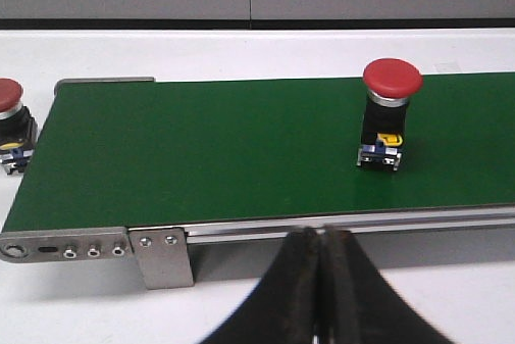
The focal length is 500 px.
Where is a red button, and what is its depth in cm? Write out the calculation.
Position in the image: (393, 79)
Edge pixels: (363, 78), (421, 78)
Size in the image = 421 - 363 = 58 px
True size ~ 3.8 cm
Distance from the camera = focal length * true size / size in the image = 500 * 3.8 / 58 = 32.8 cm
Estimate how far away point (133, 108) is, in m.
0.393
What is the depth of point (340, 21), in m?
0.628
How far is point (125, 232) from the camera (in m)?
0.310
